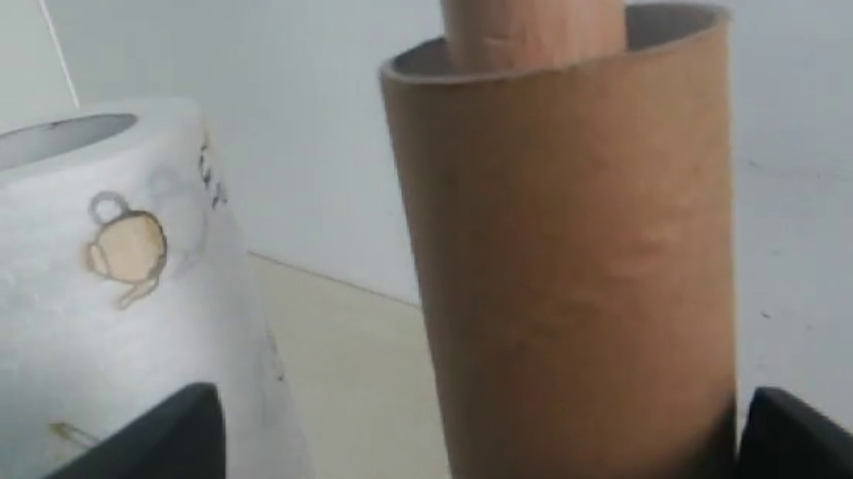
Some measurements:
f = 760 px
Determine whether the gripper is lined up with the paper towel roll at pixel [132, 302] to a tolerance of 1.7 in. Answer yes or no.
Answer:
No.
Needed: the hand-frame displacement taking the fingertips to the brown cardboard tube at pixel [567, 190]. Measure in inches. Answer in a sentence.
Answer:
Expressed in the hand's own frame, the displacement to the brown cardboard tube at pixel [567, 190] is 0.4 in to the right, 1.8 in up and 0.6 in back.
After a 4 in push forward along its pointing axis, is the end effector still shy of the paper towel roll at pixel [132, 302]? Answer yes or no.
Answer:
No.
